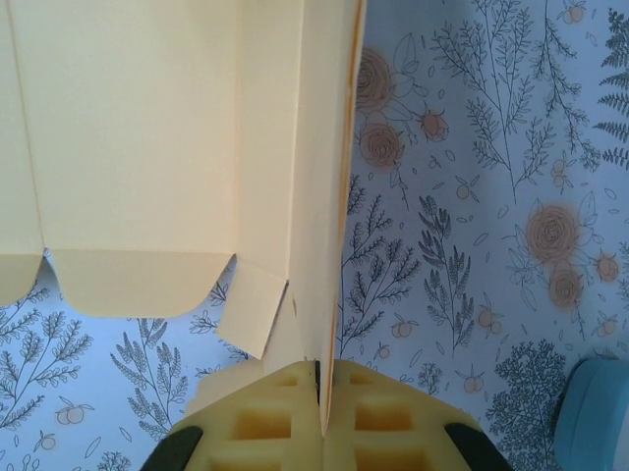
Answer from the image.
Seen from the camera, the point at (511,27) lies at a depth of 25.4 centimetres.
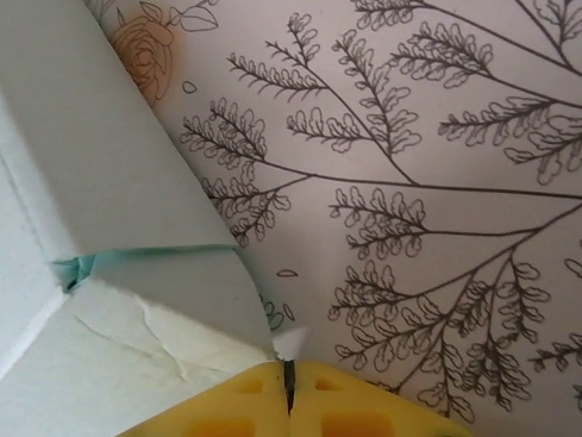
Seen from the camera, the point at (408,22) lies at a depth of 8.4 centimetres.
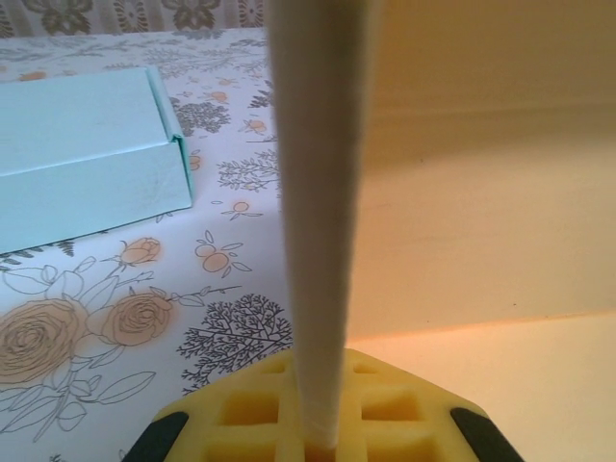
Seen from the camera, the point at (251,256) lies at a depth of 18.9 centimetres.
